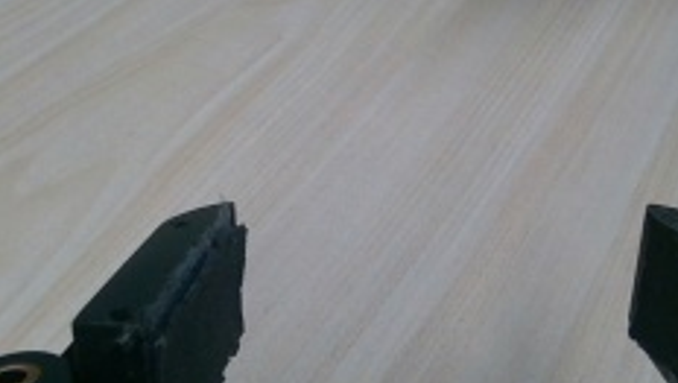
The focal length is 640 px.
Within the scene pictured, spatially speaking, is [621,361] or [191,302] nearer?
[191,302]

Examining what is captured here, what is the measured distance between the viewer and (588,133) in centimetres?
18.7

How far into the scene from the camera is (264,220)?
0.172 meters

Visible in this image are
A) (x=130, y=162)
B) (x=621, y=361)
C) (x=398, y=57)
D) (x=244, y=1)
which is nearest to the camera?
(x=621, y=361)

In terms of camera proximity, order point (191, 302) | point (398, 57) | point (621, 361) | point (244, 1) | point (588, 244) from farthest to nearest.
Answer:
1. point (244, 1)
2. point (398, 57)
3. point (588, 244)
4. point (621, 361)
5. point (191, 302)

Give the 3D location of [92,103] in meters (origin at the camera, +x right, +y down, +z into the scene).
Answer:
(-0.076, -0.027, 0.202)

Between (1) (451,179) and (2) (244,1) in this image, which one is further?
(2) (244,1)

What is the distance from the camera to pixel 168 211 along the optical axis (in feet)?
0.574

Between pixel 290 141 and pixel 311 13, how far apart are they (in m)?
0.062

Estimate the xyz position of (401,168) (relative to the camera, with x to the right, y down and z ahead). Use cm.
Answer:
(1.8, -0.7, 18.1)

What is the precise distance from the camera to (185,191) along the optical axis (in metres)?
0.179

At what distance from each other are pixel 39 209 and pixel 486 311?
0.122 meters

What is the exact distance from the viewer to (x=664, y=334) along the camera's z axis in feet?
0.293

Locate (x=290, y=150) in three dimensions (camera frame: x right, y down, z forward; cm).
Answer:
(-1.4, -1.2, 18.7)

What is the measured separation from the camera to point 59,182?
18.3 centimetres

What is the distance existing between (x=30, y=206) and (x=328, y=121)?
0.086m

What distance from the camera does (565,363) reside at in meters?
0.143

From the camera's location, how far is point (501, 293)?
0.508 feet

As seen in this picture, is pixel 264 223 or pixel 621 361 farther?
pixel 264 223

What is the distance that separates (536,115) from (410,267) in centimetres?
6.8

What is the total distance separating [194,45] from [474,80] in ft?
0.310

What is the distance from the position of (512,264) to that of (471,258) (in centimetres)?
1.1

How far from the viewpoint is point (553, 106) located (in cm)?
19.5
